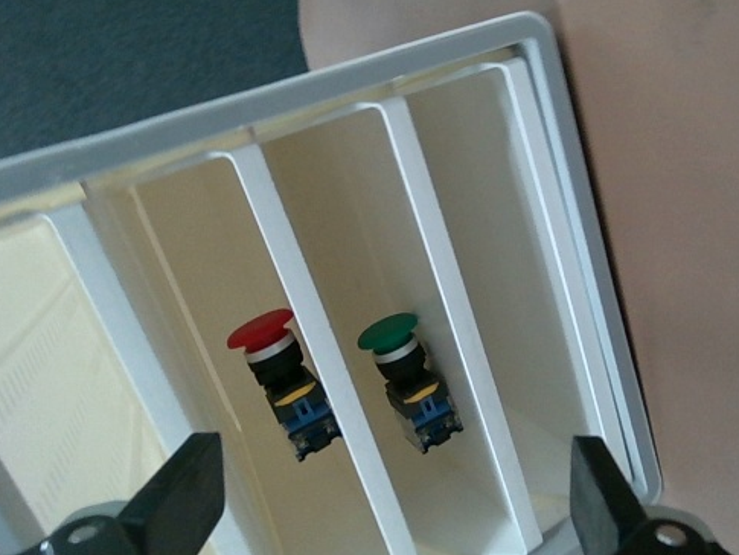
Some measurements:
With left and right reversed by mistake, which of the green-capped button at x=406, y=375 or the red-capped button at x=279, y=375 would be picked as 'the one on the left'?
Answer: The green-capped button.
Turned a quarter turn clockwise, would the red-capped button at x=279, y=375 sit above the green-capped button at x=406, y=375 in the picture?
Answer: Yes.
